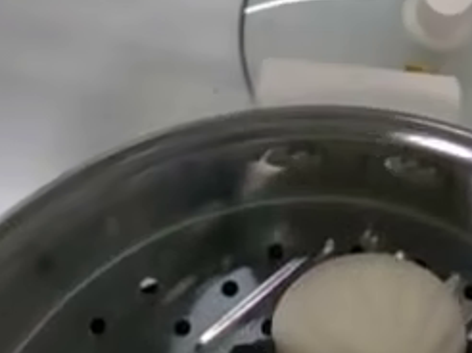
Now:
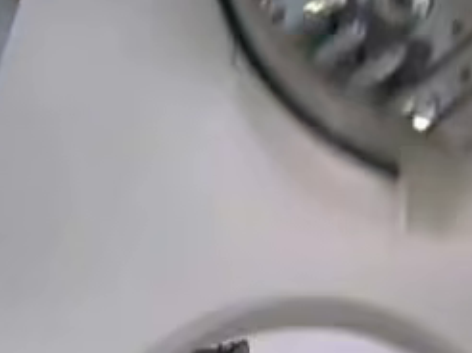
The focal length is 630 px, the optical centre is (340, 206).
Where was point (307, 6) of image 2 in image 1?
out of view
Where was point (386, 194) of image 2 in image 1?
out of view
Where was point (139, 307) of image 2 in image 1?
out of view
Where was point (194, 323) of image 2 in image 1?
out of view
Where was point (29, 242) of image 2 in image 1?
out of view
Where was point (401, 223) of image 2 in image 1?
out of view
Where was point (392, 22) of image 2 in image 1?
out of view
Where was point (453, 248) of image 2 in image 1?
out of view
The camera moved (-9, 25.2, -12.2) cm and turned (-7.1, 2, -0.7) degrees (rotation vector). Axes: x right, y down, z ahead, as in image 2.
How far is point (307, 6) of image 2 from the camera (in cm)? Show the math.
In image 1: out of view, so can't triangulate
Estimated depth ≈ 34.8 cm
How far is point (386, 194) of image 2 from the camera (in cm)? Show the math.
In image 1: out of view, so can't triangulate
Estimated depth ≈ 48.1 cm
